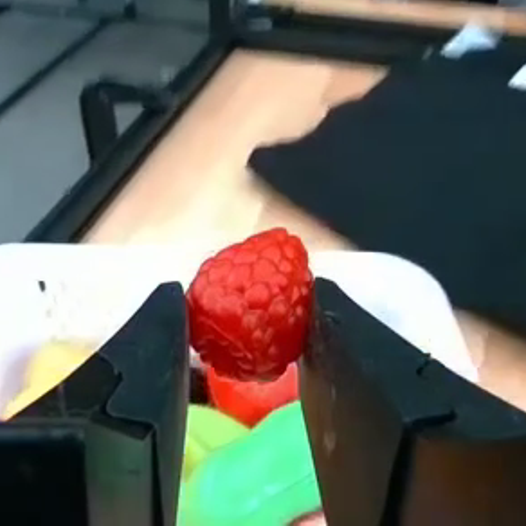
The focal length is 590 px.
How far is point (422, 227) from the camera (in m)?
0.347
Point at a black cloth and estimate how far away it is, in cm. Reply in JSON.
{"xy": [507, 184], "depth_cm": 36.6}
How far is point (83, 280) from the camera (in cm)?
25.5
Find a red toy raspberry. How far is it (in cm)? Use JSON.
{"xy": [251, 289], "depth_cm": 9.5}
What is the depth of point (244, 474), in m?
0.178
